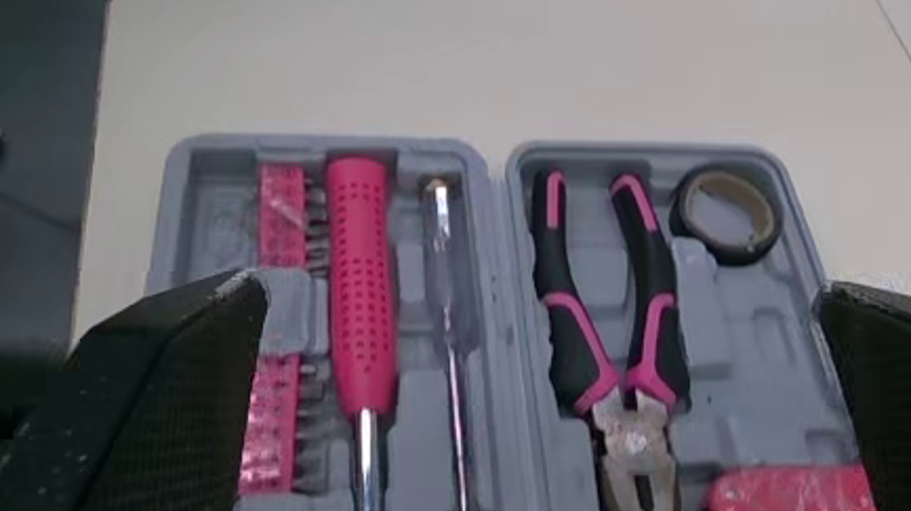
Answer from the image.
How much jaw opening does the pink handle at (354,179) require (cm)? Reply in plain English. The physical width of the pink handle at (354,179) comes out to 2.1 cm.
So how far is the case at (766,400) from the pink handle at (354,179) (cm)? Reply in plain English. The case at (766,400) and the pink handle at (354,179) are 17.0 cm apart.
Say the depth of the case at (766,400). (Unit: cm) Reply in plain English. The photo places the case at (766,400) at a depth of 29.3 cm.
